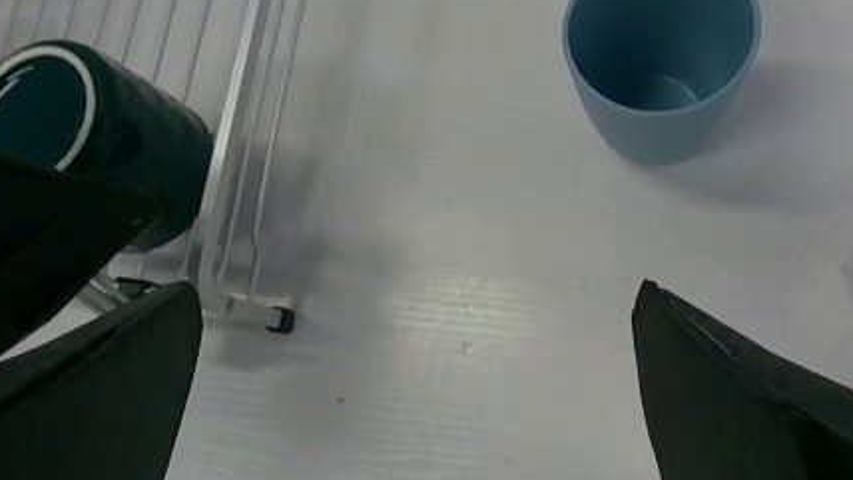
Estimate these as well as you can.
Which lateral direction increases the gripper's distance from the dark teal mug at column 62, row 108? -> right
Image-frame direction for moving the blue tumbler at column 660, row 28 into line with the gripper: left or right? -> left
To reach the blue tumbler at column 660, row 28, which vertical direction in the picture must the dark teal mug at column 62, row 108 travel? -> up
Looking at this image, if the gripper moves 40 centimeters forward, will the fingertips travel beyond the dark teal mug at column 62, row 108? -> yes
